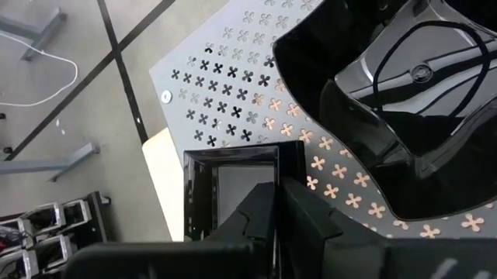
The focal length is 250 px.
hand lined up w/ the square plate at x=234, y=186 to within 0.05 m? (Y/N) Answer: Y
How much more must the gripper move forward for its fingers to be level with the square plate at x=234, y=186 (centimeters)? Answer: around 1.6 cm
